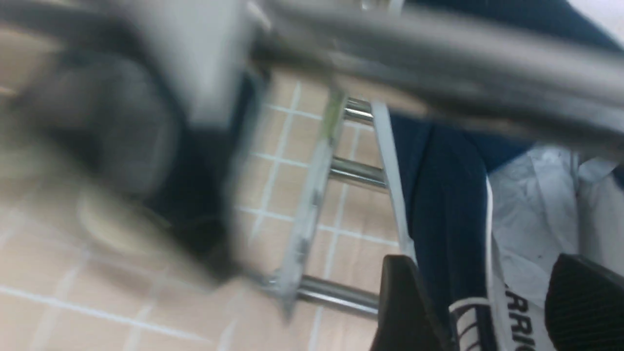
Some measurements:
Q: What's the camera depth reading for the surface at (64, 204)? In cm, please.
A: 27.0 cm
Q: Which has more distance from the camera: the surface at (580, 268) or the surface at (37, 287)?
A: the surface at (37, 287)
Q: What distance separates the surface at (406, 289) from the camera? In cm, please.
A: 9.8 cm
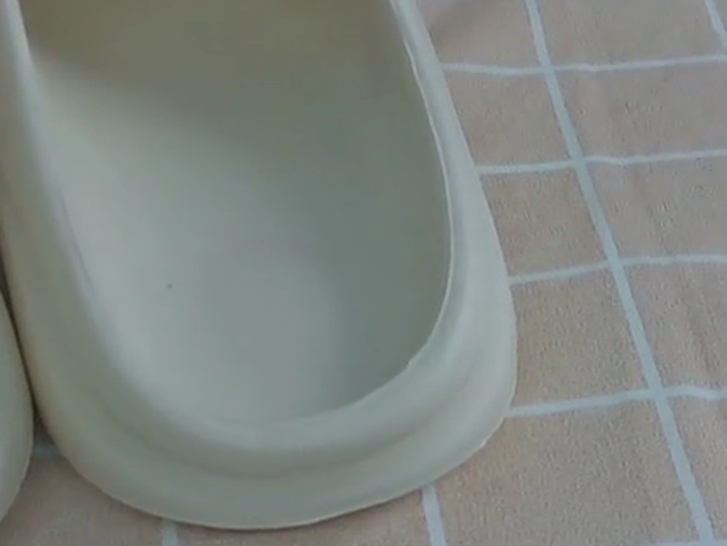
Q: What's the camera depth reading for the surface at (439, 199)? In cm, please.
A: 28.9 cm
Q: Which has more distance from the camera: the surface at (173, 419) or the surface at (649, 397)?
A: the surface at (649, 397)
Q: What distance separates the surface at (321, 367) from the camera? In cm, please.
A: 27.8 cm
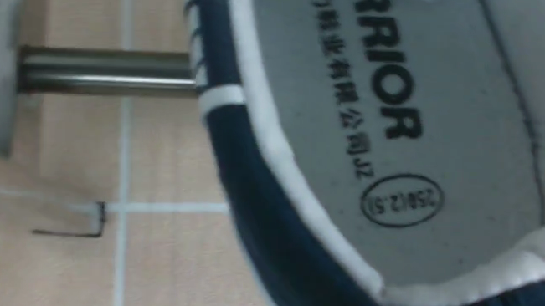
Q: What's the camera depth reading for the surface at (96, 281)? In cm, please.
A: 23.7 cm
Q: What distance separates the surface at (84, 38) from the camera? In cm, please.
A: 25.3 cm
